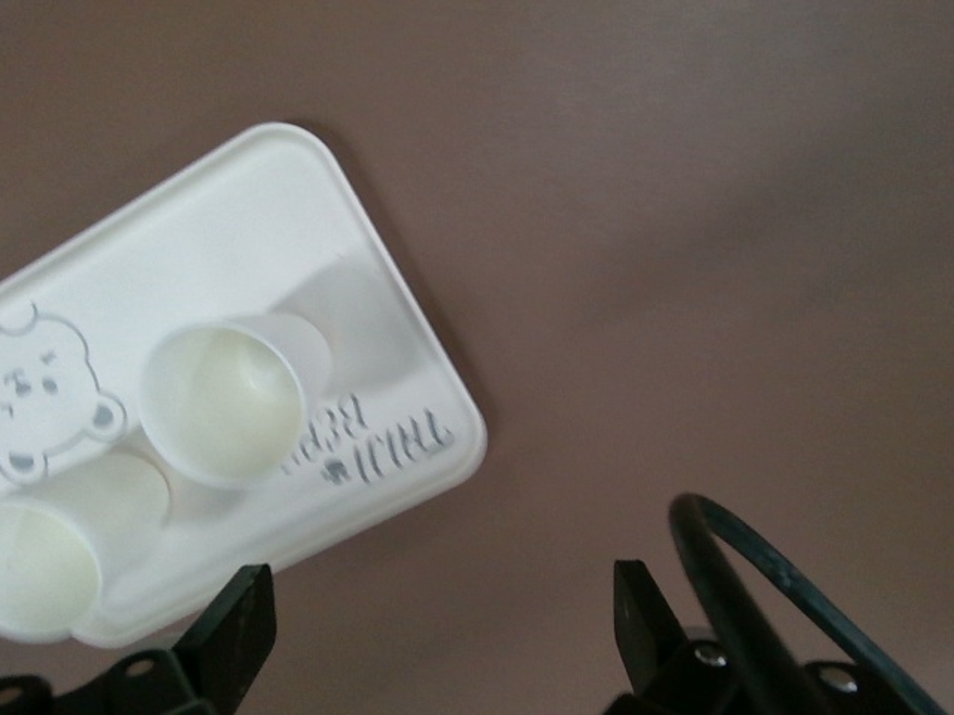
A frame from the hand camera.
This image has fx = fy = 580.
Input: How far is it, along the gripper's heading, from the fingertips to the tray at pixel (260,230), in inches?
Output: About 6.5in
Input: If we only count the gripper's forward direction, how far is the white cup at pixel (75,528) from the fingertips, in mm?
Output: About 102mm
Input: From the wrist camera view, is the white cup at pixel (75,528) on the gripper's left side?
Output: Yes
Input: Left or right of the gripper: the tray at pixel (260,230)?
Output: Left
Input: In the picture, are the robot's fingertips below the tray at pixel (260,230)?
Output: Yes
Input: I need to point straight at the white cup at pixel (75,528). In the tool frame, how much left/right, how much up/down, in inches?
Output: Left 7.0in, then down 1.2in
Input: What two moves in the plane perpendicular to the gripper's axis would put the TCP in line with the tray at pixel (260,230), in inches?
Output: Left 4.2in, then up 4.4in
